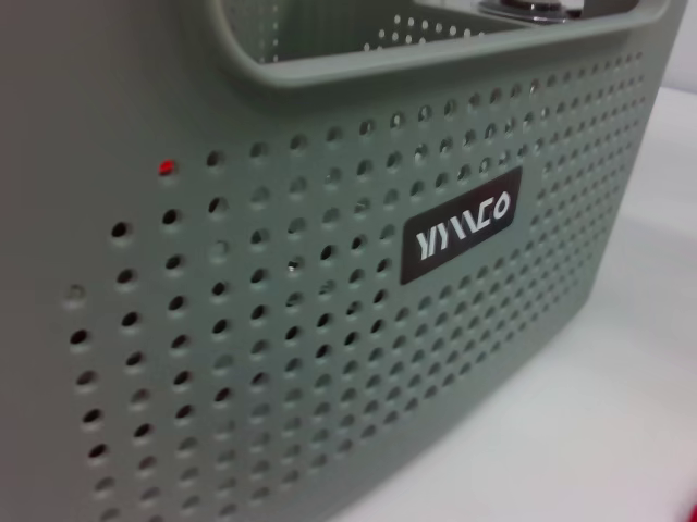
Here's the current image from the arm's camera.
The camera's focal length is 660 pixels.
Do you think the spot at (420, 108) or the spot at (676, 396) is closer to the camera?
The spot at (420, 108)

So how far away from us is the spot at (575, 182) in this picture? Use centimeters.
25.6 centimeters

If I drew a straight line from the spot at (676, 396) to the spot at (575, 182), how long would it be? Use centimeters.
12.1 centimeters

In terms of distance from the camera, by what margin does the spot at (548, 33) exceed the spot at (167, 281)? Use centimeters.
4.8 centimeters

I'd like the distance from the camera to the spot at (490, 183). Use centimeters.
20.4 centimeters

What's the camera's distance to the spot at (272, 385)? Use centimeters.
17.2 centimeters

